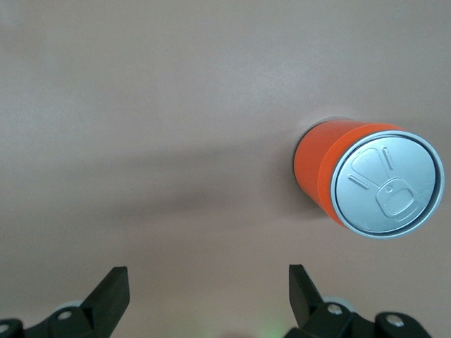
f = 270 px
[INFO] tool tip to the orange can near (x=370, y=183) along axis: 23.2 cm
[INFO] the orange can near (x=370, y=183) alignment move from the gripper axis: 22.1 cm right / 1.3 cm up
